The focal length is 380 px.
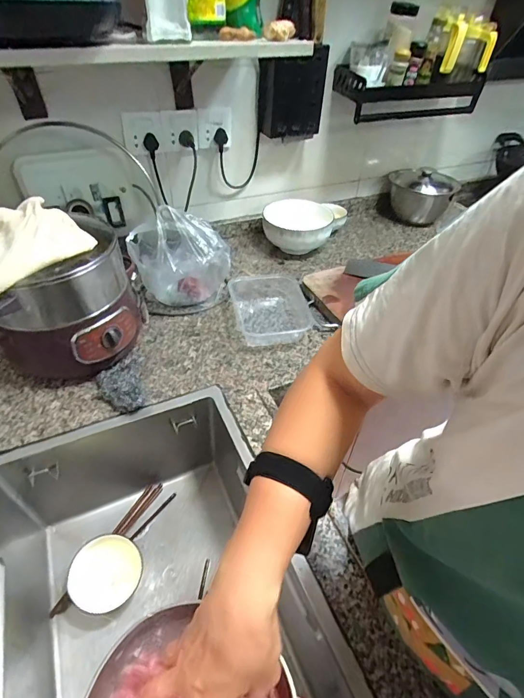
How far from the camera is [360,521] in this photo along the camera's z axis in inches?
18.88

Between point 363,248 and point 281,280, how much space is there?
1.082ft

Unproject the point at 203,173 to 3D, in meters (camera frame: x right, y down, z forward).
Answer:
(-0.155, -0.463, 1.007)

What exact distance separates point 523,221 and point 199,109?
93.5cm

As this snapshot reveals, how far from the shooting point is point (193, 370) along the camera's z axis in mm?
731

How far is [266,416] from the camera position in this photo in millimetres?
658

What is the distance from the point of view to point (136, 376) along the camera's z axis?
706 millimetres

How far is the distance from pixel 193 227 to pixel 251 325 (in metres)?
0.23

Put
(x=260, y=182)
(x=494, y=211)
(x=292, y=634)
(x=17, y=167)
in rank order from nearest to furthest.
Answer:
(x=494, y=211) < (x=292, y=634) < (x=17, y=167) < (x=260, y=182)

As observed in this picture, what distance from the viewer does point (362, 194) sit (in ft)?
4.16

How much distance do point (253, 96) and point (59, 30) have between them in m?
0.50

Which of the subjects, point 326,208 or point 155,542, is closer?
point 155,542

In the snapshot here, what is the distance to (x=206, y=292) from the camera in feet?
2.92

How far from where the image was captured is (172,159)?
948 mm

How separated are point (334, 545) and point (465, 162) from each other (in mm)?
1430

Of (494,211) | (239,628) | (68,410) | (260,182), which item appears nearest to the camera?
(494,211)

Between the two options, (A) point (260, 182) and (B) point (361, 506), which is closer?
(B) point (361, 506)

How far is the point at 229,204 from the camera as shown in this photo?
1.10m

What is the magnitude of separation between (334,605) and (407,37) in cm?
122.1

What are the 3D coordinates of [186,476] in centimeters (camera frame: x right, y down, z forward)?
(-15.8, 26.5, 79.4)

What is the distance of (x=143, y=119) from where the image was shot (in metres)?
0.89

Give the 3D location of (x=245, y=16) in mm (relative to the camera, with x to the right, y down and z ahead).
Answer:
(-31, -623, 715)

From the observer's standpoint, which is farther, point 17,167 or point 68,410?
point 17,167
